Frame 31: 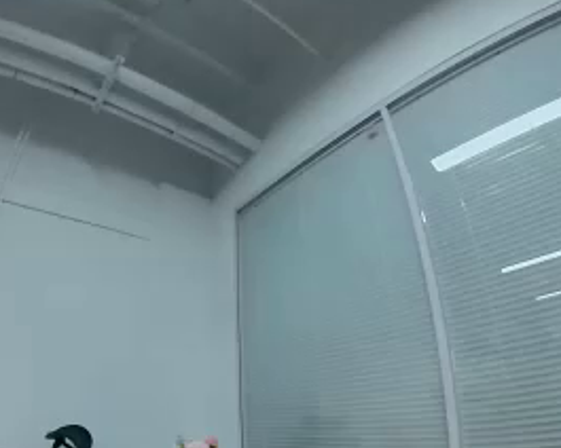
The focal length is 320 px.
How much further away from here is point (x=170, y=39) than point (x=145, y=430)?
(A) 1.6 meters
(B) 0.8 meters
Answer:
B
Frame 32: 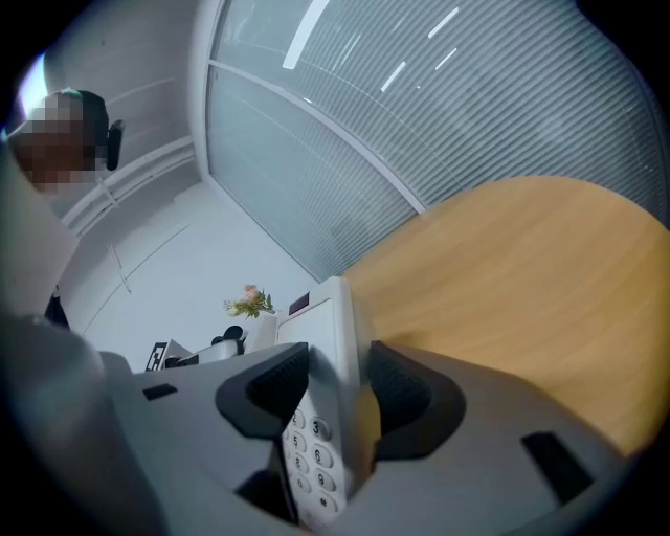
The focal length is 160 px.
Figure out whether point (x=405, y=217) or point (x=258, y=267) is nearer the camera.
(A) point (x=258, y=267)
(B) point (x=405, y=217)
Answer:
B
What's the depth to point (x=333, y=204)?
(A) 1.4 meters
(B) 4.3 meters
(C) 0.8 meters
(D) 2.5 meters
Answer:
C
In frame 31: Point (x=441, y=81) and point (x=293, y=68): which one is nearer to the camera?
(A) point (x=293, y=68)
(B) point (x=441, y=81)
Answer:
B
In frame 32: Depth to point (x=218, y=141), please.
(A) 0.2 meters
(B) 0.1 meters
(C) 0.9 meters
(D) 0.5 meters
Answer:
C
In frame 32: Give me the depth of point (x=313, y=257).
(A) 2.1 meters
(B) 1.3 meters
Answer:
B
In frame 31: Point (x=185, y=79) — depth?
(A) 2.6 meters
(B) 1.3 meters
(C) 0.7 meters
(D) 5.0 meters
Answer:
A
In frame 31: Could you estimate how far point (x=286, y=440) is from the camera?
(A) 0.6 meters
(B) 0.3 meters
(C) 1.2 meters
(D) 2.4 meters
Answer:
C
